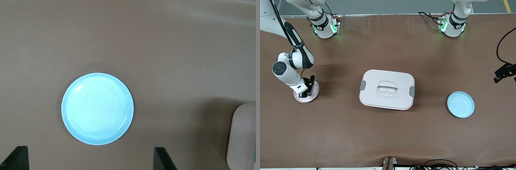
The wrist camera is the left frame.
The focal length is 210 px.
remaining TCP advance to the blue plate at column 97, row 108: 39.3 centimeters
